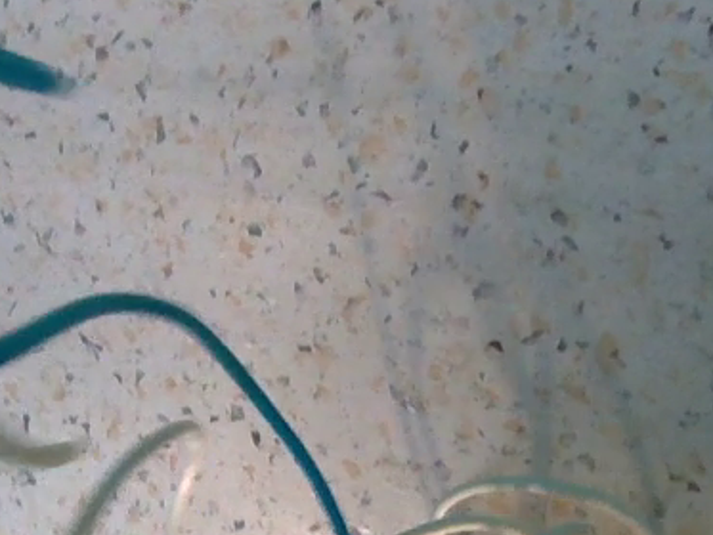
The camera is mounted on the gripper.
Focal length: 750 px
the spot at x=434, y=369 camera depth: 11.1 cm.
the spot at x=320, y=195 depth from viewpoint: 12.2 cm.
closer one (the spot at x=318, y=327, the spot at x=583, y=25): The spot at x=583, y=25.
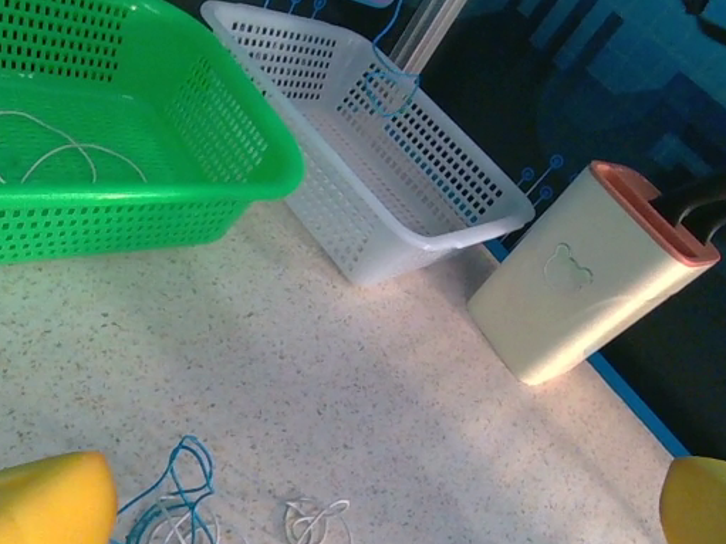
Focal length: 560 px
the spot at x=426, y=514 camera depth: 39.9 cm.
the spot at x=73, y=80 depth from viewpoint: 50.8 cm.
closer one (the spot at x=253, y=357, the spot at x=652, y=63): The spot at x=253, y=357.
